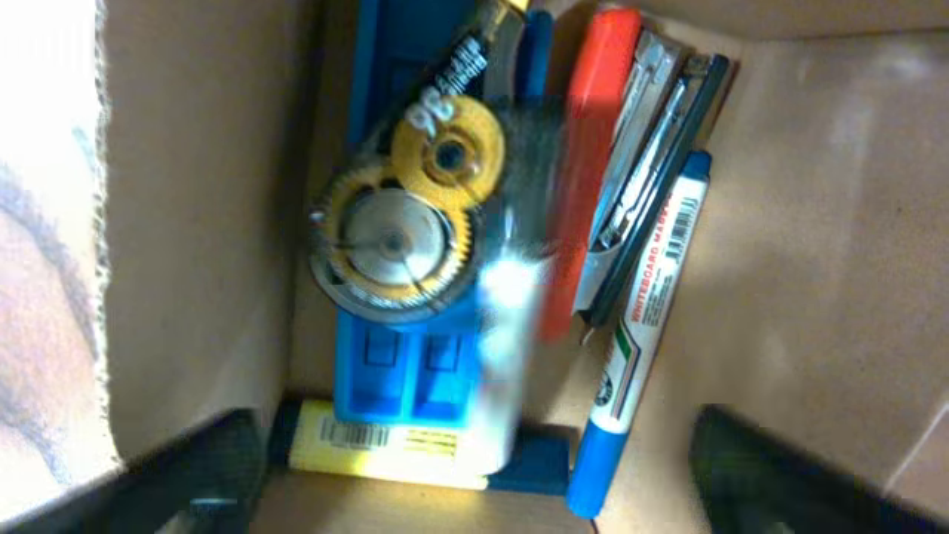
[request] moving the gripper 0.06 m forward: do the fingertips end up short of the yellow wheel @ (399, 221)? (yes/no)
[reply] no
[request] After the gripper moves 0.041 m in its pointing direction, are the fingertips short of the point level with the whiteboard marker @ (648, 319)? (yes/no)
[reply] yes
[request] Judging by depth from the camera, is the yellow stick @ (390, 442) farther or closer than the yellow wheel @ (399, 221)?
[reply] farther
